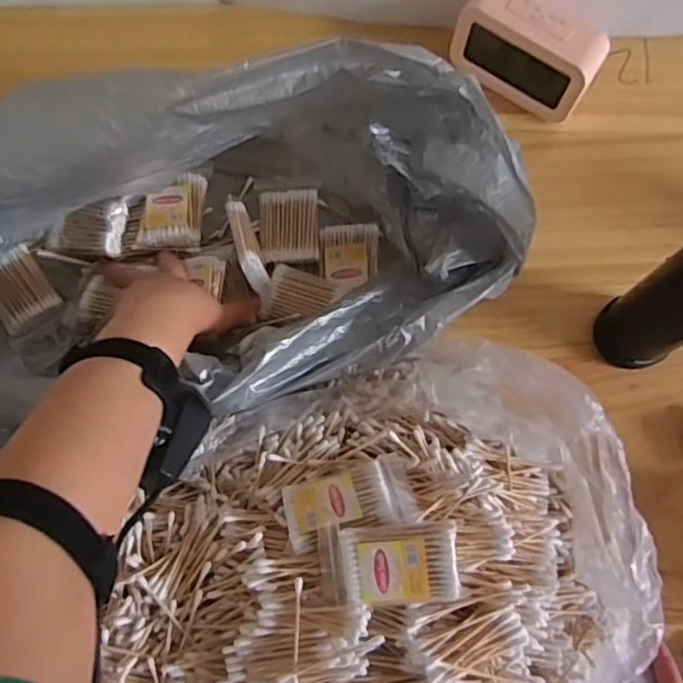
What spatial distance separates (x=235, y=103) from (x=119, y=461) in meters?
0.282

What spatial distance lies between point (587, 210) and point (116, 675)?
23.48 inches

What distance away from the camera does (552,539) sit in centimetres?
44.5

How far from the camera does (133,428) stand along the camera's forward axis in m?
0.363

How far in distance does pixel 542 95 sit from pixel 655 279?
0.231 meters

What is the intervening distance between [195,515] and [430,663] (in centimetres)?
19.3

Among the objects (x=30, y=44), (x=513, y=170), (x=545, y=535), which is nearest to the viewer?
(x=545, y=535)

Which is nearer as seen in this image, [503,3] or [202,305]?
[202,305]

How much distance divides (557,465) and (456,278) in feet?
0.564

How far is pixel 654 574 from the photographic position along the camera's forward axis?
1.379 ft

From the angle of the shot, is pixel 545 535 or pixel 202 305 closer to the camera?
pixel 545 535

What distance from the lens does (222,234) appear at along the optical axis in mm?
613

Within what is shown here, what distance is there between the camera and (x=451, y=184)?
48.5cm

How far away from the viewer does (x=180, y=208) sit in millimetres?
582

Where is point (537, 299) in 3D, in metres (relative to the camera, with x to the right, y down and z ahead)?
(0.185, -0.038, 0.606)

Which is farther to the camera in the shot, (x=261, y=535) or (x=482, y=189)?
(x=482, y=189)

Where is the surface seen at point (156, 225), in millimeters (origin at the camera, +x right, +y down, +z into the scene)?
(-170, -104, 574)

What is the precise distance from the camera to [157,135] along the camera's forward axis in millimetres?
476

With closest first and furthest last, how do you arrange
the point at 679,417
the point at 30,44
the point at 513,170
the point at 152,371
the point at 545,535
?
the point at 152,371
the point at 545,535
the point at 513,170
the point at 679,417
the point at 30,44

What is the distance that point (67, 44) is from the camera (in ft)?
2.237

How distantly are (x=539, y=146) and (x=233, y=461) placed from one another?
0.455 meters

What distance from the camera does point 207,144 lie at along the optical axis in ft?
1.734

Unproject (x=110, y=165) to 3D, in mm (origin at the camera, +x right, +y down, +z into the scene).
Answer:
(-181, -136, 497)
